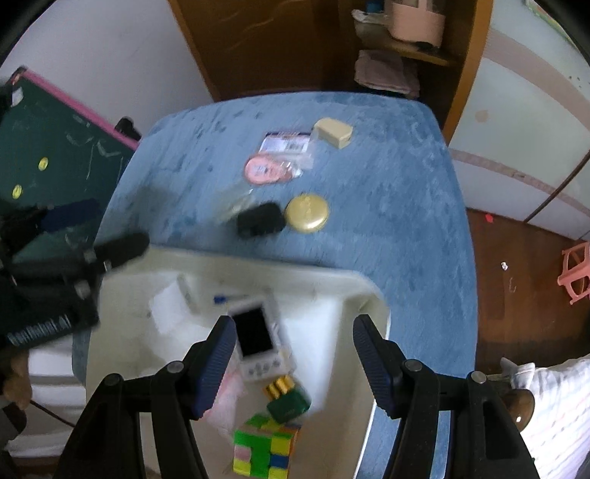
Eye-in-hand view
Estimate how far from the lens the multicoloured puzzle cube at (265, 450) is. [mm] About 146 mm.
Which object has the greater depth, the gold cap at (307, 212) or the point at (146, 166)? The point at (146, 166).
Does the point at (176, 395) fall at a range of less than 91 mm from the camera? Yes.
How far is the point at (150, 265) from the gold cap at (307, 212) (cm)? About 22.2 cm.
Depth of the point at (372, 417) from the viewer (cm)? About 12.6 cm.
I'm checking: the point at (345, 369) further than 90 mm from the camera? Yes.
